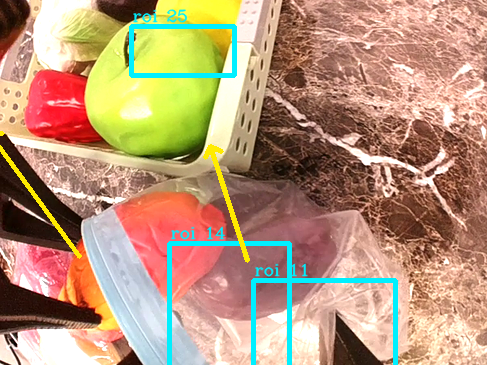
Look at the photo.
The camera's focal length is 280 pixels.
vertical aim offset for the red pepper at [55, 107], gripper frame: up 0.065m
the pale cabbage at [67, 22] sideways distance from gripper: left 0.160m
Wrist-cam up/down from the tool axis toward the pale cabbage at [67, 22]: up
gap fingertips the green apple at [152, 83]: 0.102m
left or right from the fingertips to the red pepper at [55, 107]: left
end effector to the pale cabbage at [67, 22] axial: 0.158m
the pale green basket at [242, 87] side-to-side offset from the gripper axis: left 0.004m
